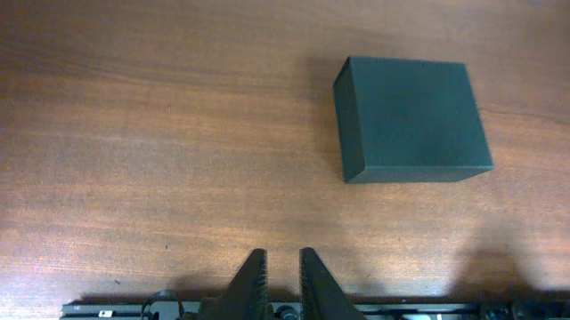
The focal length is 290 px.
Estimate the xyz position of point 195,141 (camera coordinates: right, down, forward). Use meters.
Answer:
(-0.141, -0.029, 0.447)

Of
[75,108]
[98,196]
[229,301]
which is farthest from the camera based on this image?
[75,108]

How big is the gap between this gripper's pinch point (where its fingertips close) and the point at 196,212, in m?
0.348

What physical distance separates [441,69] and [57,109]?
596 millimetres

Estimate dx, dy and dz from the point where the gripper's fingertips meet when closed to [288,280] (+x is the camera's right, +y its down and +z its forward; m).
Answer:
(0.003, 0.136, 0.313)

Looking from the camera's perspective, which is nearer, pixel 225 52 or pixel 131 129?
pixel 131 129

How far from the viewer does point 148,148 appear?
0.432 m

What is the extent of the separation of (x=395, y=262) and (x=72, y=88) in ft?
1.852

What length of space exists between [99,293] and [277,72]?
0.421 metres

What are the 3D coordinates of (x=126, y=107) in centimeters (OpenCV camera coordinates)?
(-24.9, -8.3, 44.6)

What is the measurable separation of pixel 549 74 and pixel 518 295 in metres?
0.476

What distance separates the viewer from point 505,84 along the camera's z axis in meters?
0.587

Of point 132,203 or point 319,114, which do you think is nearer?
point 132,203

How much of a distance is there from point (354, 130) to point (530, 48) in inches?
20.87

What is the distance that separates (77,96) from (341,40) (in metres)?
0.463

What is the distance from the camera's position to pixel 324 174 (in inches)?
18.27

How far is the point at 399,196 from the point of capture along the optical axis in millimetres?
473

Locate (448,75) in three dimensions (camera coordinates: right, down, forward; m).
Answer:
(0.259, -0.137, 0.460)

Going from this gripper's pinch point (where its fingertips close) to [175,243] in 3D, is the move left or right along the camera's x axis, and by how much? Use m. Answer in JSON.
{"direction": "left", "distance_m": 0.153}

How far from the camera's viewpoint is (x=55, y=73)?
44.5 centimetres

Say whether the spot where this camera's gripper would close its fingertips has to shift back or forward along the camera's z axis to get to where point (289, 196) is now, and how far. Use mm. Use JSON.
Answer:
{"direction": "forward", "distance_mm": 349}

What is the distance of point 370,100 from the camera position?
420mm

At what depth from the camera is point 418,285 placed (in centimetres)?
43.4

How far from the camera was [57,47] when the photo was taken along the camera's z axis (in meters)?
0.459

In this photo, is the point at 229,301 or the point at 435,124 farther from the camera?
the point at 435,124

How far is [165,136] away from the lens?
0.442m

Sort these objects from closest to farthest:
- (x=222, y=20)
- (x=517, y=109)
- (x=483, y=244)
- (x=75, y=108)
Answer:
(x=75, y=108) < (x=483, y=244) < (x=222, y=20) < (x=517, y=109)
